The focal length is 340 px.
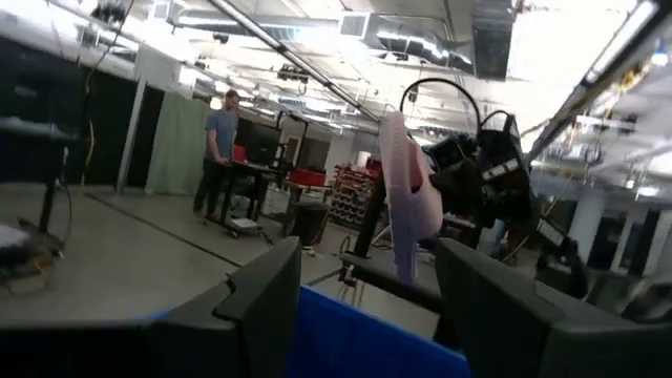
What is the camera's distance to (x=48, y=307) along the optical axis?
6.621 feet

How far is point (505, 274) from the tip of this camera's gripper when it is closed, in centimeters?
4.3

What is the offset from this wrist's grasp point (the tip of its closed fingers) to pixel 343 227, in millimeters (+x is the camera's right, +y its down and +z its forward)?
(72, 561, 5533)

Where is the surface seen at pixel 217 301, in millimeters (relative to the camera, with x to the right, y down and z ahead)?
(-23, 21, 64)

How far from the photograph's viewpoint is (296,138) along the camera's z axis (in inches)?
219.24

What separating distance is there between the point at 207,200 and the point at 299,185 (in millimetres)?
1269

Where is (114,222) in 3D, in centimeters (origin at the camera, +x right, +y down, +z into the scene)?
(-253.2, 33.8, 381.4)

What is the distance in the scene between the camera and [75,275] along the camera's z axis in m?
2.449

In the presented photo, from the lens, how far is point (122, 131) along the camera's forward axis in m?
4.751

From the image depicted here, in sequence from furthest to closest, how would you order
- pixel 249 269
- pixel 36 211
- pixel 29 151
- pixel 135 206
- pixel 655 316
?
pixel 135 206 > pixel 36 211 > pixel 29 151 > pixel 655 316 > pixel 249 269

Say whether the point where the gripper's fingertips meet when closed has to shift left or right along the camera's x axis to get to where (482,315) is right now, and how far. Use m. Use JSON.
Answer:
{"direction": "right", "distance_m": 0.023}

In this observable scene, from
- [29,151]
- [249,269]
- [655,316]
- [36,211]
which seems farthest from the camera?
[36,211]

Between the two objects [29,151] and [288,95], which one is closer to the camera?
[29,151]

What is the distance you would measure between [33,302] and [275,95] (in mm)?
4208

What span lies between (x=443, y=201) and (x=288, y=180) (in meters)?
4.595

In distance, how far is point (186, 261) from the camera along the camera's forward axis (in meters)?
3.201

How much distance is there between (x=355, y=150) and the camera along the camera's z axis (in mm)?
5509

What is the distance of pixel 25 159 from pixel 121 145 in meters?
2.550

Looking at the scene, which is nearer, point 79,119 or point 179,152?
point 79,119

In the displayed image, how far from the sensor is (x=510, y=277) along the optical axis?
0.075 m

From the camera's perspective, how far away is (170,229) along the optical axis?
402.9 centimetres

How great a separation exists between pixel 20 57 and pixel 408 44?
3.267 meters

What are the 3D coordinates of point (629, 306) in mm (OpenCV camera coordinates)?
(1338, 525, 1550)

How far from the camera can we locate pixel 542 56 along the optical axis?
10.543 feet

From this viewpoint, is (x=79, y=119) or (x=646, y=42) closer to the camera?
(x=646, y=42)

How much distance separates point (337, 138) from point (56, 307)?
4201mm

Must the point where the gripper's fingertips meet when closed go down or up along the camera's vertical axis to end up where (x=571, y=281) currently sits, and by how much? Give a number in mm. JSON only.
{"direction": "down", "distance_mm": 149}
